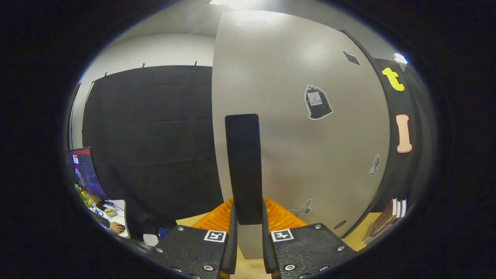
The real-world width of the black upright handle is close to 3 centimetres.
